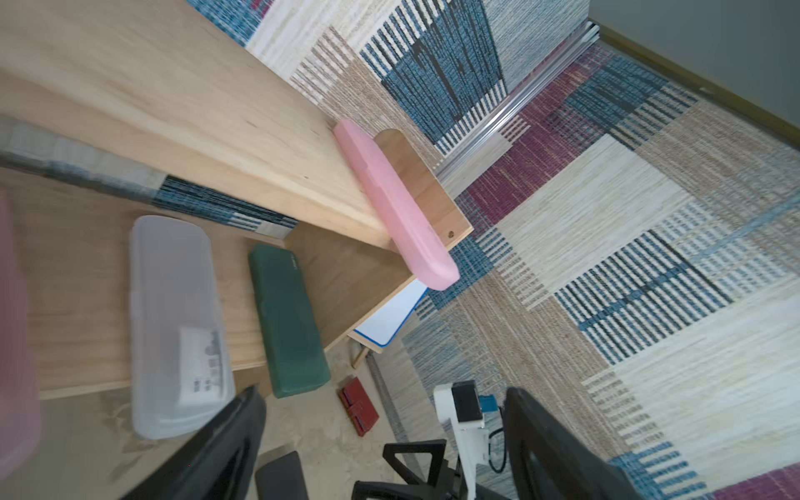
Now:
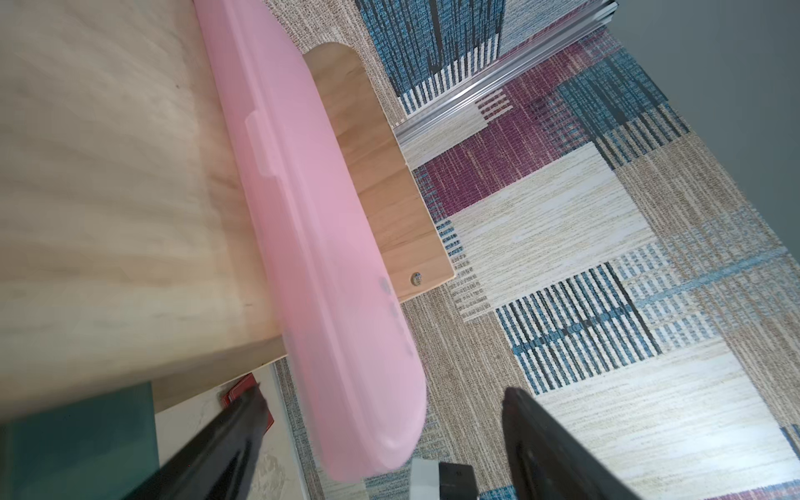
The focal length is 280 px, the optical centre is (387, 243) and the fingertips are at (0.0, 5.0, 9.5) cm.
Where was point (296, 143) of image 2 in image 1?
[382, 175]
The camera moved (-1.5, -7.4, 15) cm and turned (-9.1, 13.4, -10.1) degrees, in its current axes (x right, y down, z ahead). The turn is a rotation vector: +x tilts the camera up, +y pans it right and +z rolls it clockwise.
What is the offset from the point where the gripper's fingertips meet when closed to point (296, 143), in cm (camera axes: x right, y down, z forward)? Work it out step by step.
Match in image 1: (382, 175)
Lens distortion: small, but non-square pixels can throw off triangulation
Depth: about 11.1 cm
Right of the camera: about -3.6 cm
Down from the camera: about -3.7 cm
From the fingertips = (right, down, depth) - fingertips = (-3.6, -3.7, 11.1) - (0.0, 5.0, 9.5) = (-3.6, -8.7, 1.6) cm
Between the fingers? no
